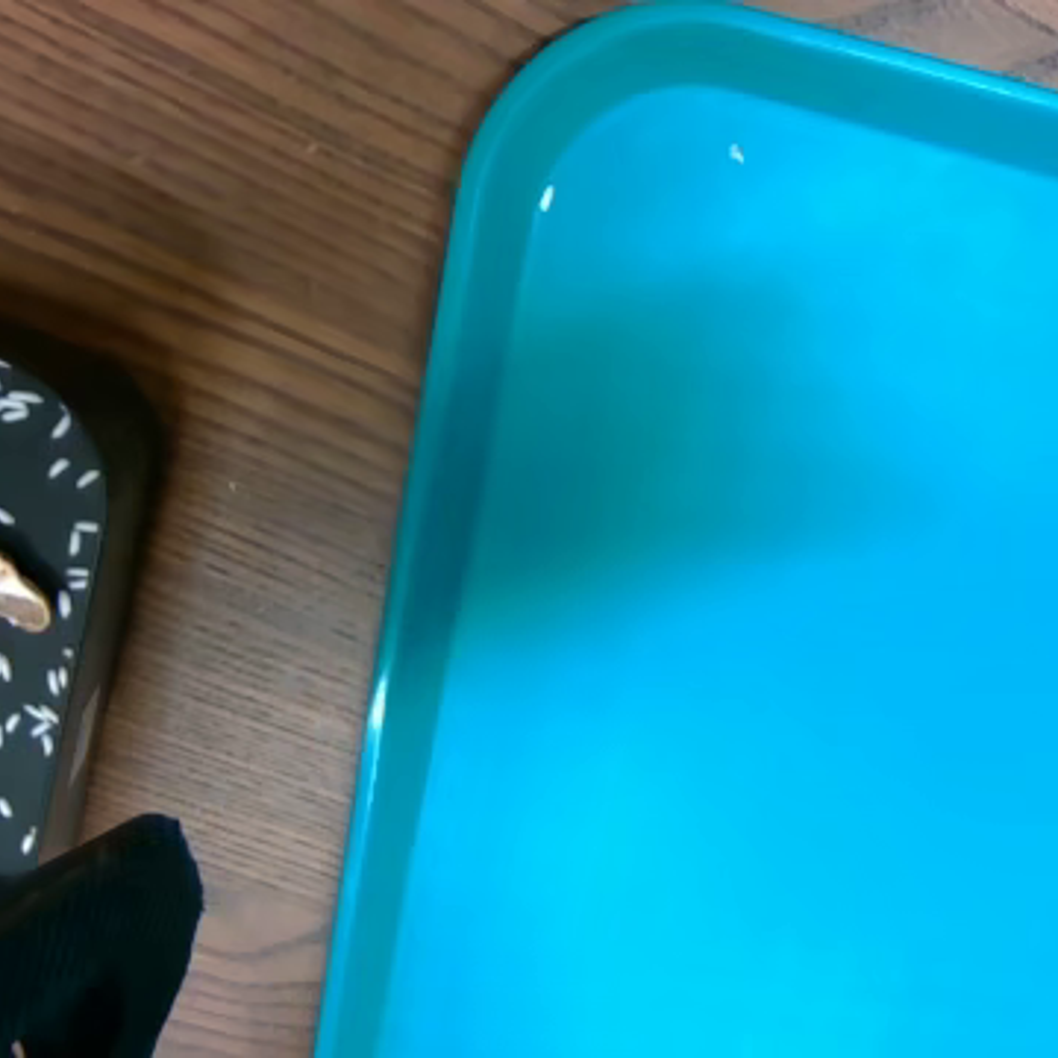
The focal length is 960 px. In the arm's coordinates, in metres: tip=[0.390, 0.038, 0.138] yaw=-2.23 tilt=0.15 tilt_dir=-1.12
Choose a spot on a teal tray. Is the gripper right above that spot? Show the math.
Teal tray: at (991, 518)
Where the gripper would land: (610, 484)
Error right in the picture ≈ 0.095 m
Error up in the picture ≈ -0.009 m
Picture right, in the arm's axes = (cos(yaw), sin(yaw)) = (cos(-2.23), sin(-2.23)) = (-0.612, -0.790)
Picture up, in the arm's axes = (-sin(yaw), cos(yaw)) = (0.790, -0.612)
Move = error right · picture right + error up · picture up = 0.095 · (-0.612, -0.790) + (-0.009) · (0.790, -0.612) = (-0.065, -0.070) m
Target = tip + move = (0.390, 0.038) + (-0.065, -0.070) = (0.325, -0.032) m
Length of the move = √((-0.065)² + (-0.070)²) = 0.096 m
Lined up (within 0.02 m)? 0.096 ≥ 0.02, so no
